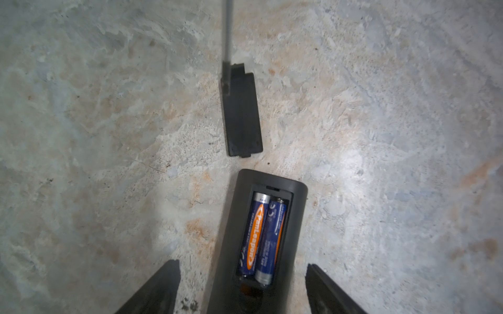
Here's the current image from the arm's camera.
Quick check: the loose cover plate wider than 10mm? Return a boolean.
True
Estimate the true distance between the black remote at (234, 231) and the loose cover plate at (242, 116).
Roughly 71mm.
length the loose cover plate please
Maybe 65mm.
